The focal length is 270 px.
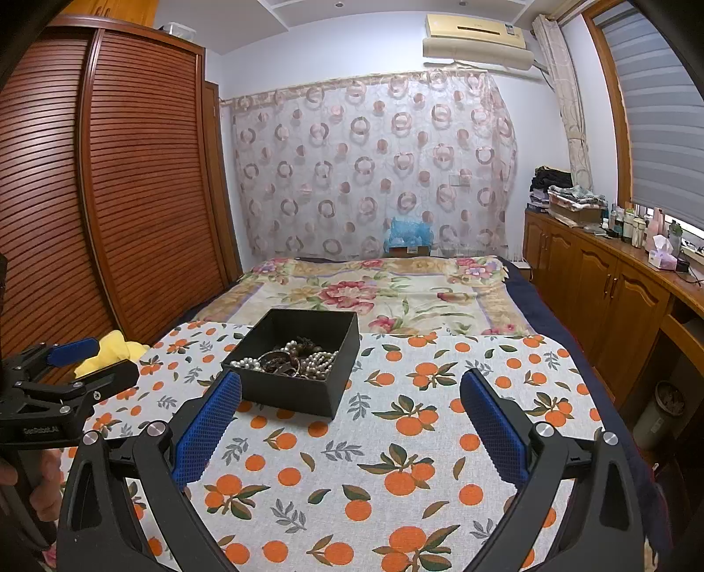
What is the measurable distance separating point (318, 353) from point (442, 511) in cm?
23.2

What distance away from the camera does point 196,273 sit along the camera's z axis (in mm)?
1157

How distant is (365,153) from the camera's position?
1.87 meters

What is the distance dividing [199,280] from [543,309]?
1551 millimetres

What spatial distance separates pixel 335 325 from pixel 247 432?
17.7cm

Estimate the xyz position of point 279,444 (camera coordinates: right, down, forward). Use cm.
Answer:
(-7.2, 14.9, 23.8)

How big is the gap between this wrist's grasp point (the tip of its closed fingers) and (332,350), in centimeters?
24.3

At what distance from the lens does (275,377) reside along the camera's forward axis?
9.99 inches

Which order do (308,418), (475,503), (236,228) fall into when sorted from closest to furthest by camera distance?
(475,503) < (308,418) < (236,228)

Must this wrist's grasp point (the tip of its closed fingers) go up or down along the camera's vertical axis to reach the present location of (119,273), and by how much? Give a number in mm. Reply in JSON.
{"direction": "up", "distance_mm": 119}

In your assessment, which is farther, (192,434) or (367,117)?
(367,117)

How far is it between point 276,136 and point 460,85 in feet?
5.05

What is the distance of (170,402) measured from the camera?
0.29 m

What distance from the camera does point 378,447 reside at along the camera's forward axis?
228 mm

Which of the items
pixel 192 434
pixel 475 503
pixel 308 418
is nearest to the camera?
pixel 192 434

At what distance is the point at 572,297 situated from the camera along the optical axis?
121.3cm

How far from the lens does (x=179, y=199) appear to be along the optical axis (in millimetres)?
1006

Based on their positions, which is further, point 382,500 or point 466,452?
point 466,452

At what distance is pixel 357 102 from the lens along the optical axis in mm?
1695

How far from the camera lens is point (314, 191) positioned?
2.05 metres

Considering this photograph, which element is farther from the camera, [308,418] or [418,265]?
[418,265]

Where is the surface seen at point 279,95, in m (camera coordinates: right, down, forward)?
(-0.588, -1.656, 1.723)

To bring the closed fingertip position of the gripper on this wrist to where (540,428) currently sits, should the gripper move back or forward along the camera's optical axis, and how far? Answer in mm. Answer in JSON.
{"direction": "back", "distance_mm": 69}

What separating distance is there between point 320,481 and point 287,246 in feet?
7.36

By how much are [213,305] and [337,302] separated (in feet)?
1.77

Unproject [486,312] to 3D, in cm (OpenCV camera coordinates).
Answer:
(51.5, 5.9, 93.9)

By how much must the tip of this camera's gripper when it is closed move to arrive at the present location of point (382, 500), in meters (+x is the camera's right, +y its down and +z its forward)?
(0.025, 0.132, 0.048)
